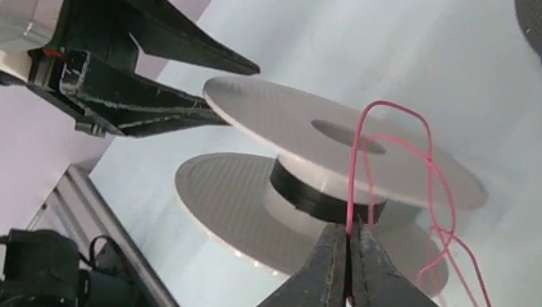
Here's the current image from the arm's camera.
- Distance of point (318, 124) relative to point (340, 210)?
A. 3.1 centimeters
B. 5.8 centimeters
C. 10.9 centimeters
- B
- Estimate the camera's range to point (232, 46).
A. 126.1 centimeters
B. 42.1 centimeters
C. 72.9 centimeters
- C
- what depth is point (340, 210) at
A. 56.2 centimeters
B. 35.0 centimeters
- B
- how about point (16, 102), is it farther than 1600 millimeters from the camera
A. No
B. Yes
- A
